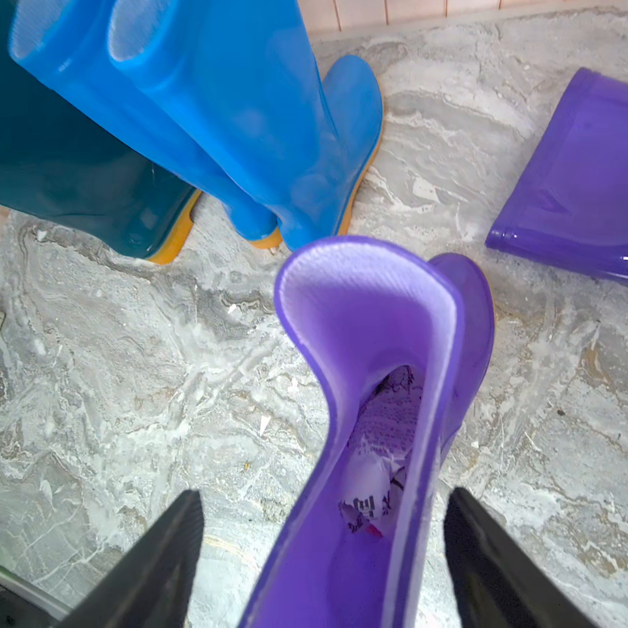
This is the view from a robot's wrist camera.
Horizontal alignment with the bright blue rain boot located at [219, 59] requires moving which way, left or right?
Left.

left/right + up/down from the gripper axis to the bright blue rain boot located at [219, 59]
56 mm to the left, 114 mm up.

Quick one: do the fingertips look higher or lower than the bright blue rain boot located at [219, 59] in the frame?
Lower.

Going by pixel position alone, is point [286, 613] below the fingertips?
Yes.

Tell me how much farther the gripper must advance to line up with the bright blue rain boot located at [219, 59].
146 mm.

